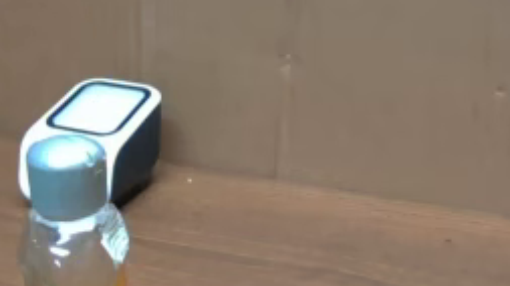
Would a 1.3 centimetres slot accommodate the silver cap widthwise? Reply YES or NO. -> NO
